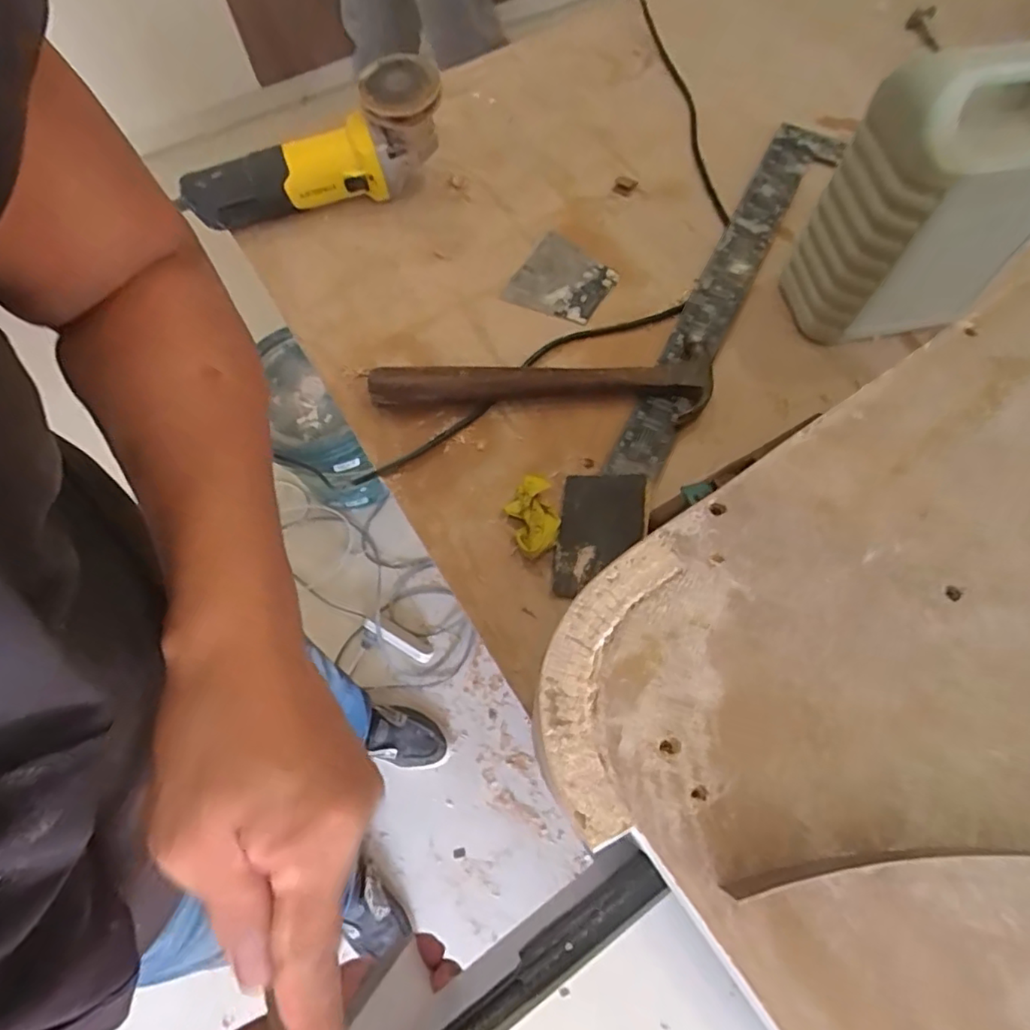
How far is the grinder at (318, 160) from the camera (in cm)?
63.3
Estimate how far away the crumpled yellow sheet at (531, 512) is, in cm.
51.4
